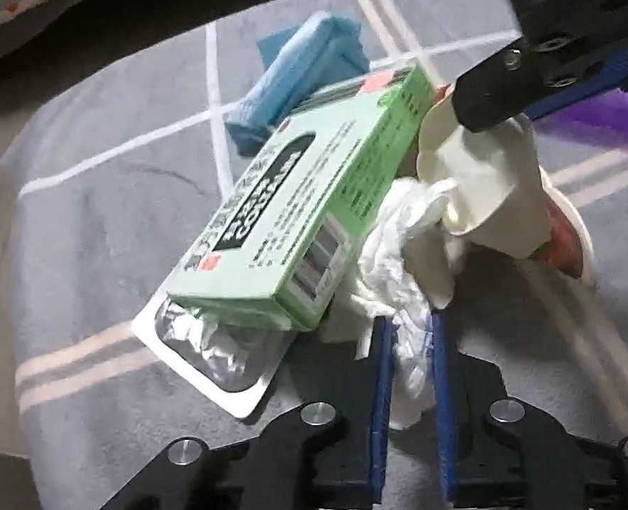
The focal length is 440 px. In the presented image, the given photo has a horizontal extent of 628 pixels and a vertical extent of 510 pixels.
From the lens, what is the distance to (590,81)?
0.091m

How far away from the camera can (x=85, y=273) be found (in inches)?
8.20

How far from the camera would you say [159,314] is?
18.6 centimetres

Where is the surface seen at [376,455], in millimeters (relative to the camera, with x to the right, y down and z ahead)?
(10, 36, 72)

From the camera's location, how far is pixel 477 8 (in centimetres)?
26.4

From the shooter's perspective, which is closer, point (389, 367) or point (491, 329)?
point (389, 367)

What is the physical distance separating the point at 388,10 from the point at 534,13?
257 millimetres

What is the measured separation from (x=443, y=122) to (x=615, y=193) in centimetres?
12.0

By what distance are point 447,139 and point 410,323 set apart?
0.061 metres

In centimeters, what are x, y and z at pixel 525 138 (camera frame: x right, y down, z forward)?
(6.2, -3.5, 11.6)

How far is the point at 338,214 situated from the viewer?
0.133 meters

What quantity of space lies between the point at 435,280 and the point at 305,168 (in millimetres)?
62

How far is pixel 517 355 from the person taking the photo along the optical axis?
0.516ft

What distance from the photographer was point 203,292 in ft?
0.467

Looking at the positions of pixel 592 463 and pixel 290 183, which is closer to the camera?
pixel 592 463

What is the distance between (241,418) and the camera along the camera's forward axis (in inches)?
6.49

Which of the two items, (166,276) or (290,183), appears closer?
(290,183)

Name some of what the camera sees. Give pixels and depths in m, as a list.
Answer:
- crumpled white tissue [406, 263]: 0.123 m
- green medicine box [308, 193]: 0.141 m
- empty blister pack [215, 363]: 0.173 m
